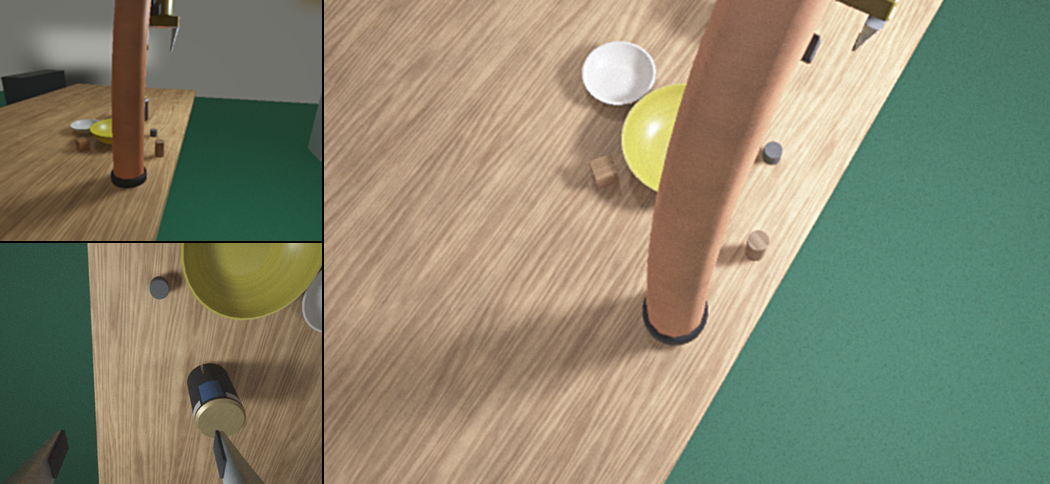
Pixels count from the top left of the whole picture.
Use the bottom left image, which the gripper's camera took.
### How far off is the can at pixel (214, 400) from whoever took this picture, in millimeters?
361 mm

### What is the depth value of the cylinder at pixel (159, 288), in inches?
14 in

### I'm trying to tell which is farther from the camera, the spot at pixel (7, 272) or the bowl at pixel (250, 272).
the spot at pixel (7, 272)

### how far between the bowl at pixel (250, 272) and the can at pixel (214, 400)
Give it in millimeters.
193 mm

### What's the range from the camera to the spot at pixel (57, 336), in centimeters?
132 cm

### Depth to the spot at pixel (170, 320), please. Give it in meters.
0.42 m

